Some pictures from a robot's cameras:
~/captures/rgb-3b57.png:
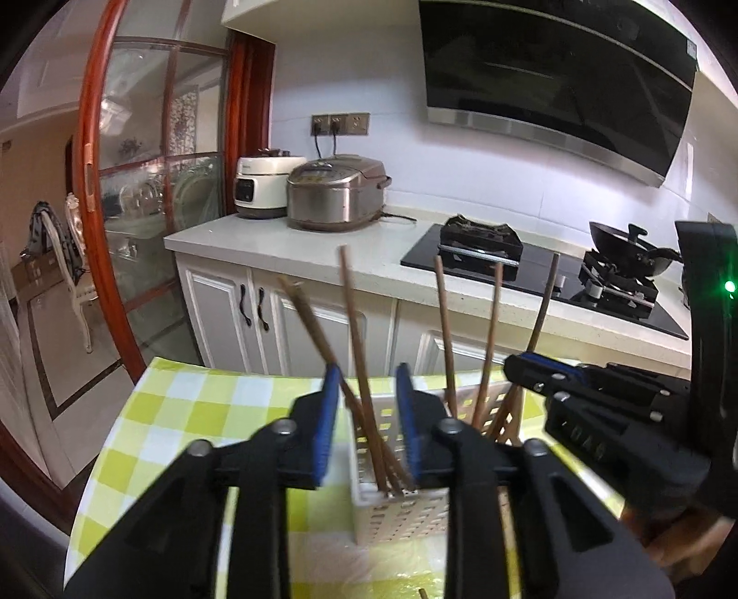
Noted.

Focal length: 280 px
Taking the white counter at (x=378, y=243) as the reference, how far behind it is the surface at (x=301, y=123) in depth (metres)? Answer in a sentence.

Relative to the white counter at (x=378, y=243), the surface at (x=301, y=123) is further back by 0.318 meters.

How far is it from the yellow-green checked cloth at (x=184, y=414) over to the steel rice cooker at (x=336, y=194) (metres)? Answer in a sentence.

Taking depth into account, the yellow-green checked cloth at (x=184, y=414) and the steel rice cooker at (x=336, y=194) are 0.627 meters apart.

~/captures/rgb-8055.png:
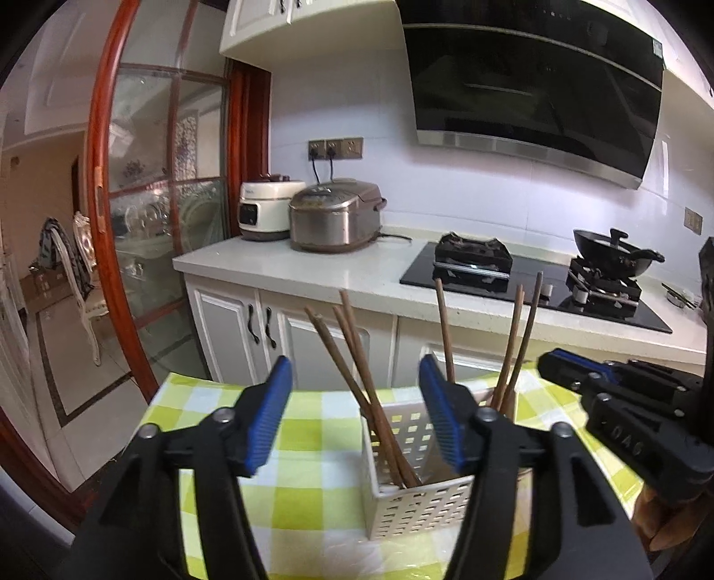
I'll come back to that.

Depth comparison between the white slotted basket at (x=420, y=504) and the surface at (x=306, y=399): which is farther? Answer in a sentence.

In terms of distance to the camera, between the white slotted basket at (x=420, y=504) and the surface at (x=306, y=399) the larger belongs to the surface at (x=306, y=399).

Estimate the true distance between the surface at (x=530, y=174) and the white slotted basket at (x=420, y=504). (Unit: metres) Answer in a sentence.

Taking depth into account, the surface at (x=530, y=174) and the white slotted basket at (x=420, y=504) are 1.063 meters apart.

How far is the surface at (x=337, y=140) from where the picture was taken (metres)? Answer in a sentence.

Measured from the camera, the surface at (x=337, y=140) is 1.035 meters away.

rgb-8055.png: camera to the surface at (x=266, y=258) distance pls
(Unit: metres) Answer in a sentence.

The camera is separated from the surface at (x=266, y=258) by 0.787 meters.

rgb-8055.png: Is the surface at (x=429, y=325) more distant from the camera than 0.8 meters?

No.

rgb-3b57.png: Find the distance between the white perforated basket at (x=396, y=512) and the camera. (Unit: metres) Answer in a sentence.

The scene depth at the white perforated basket at (x=396, y=512) is 0.141 meters.

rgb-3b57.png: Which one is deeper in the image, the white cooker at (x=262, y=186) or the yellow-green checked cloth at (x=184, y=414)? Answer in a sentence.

Of the yellow-green checked cloth at (x=184, y=414) and the white cooker at (x=262, y=186), the one farther from the camera is the white cooker.

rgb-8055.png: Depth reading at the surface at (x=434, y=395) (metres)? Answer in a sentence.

The surface at (x=434, y=395) has a depth from the camera of 0.102 meters.

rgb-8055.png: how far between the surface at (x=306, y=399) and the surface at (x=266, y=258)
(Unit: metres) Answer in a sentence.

Going straight from the surface at (x=306, y=399) to the surface at (x=266, y=258) covers 0.506 meters.

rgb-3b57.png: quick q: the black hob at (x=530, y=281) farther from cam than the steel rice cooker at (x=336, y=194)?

No.

